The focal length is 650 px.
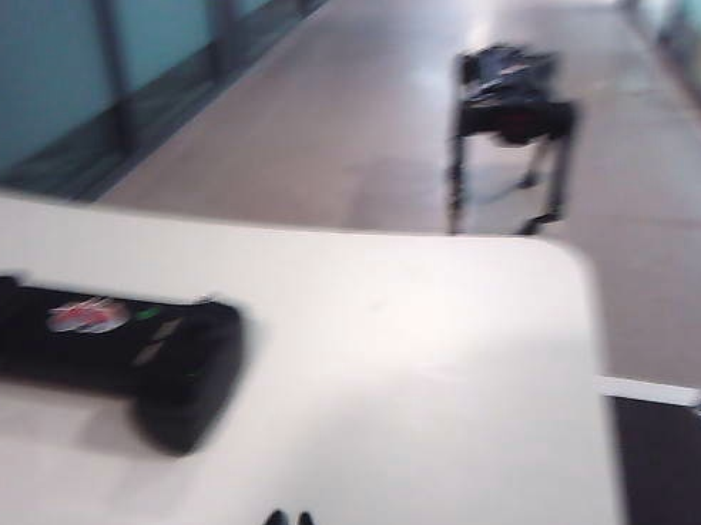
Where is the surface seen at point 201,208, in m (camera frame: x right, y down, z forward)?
(-0.502, -0.182, 2.186)

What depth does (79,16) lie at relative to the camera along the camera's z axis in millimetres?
2097

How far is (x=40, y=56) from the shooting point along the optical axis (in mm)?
1931

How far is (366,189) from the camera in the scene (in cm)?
228.4

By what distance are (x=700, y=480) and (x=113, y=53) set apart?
229.5 centimetres

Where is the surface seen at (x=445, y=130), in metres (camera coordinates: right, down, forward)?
(0.404, -0.564, 2.767)

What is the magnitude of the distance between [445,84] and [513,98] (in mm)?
1693

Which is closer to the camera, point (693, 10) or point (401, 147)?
point (401, 147)

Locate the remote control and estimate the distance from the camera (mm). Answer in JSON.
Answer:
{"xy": [70, 349], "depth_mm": 408}

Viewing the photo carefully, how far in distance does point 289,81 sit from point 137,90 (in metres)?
1.056

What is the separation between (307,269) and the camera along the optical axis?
53.8 cm

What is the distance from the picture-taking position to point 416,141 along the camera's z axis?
8.731 ft

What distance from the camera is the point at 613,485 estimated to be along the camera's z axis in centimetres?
34.8

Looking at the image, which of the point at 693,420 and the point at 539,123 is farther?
the point at 539,123

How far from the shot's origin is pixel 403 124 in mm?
2844

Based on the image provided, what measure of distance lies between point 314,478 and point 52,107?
197.1 cm

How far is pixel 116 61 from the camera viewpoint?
233.2 centimetres

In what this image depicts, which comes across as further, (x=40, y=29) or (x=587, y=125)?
(x=587, y=125)
